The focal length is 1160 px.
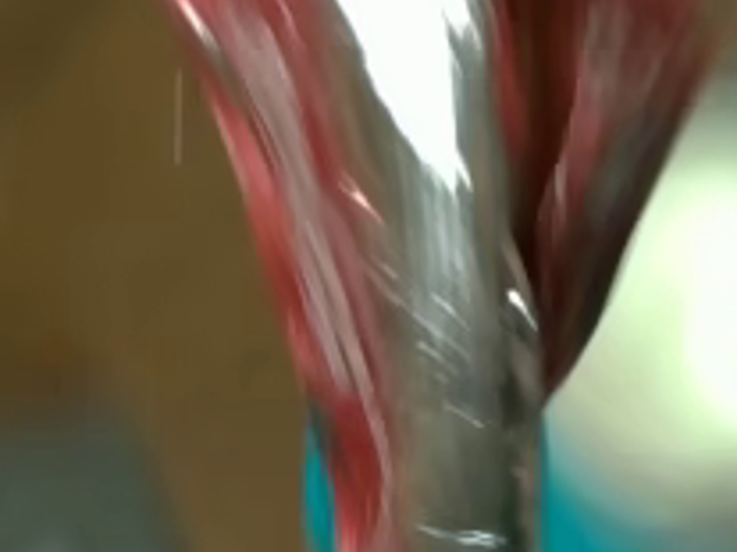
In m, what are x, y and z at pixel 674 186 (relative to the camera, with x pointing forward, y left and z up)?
(0.243, -0.066, 0.019)

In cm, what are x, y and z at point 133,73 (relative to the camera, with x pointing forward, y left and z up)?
(47.4, 9.3, 8.1)

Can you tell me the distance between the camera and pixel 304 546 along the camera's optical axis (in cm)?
41.5

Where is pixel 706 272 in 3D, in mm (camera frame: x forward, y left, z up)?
(239, -72, 1)

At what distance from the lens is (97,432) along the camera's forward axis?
0.464 m

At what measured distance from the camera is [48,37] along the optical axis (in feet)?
1.657

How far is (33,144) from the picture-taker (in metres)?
0.509

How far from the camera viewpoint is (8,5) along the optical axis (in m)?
0.481

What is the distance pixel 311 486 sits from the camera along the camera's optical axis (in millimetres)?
413

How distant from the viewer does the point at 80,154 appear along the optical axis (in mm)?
491

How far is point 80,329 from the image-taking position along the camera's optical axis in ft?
1.600

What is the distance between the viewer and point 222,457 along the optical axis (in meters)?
0.440
